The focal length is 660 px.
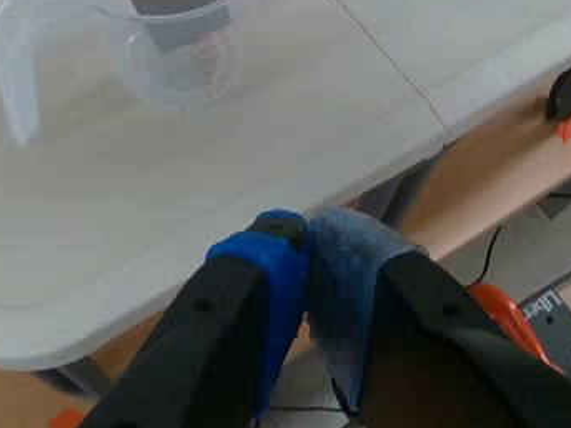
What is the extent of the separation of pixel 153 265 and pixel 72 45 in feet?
0.448

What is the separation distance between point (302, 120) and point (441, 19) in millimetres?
107

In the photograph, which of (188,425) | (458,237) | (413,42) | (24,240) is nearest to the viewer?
(188,425)

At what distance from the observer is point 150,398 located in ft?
0.242

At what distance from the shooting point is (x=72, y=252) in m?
0.305

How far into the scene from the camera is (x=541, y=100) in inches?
24.43

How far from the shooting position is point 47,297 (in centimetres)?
29.6

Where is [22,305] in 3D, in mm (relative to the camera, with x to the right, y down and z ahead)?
(-120, 42, 292)

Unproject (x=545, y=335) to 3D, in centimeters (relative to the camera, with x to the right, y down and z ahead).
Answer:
(19.9, 9.3, 51.2)

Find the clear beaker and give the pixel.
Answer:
(193, 55)

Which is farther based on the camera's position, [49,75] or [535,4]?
[535,4]

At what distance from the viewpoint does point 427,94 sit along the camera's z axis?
1.164 ft

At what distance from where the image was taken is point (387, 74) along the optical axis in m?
0.358

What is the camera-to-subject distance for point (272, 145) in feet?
1.103

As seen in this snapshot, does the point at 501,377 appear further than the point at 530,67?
No

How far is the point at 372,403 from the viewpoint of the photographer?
0.111m

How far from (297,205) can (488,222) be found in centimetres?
29.6
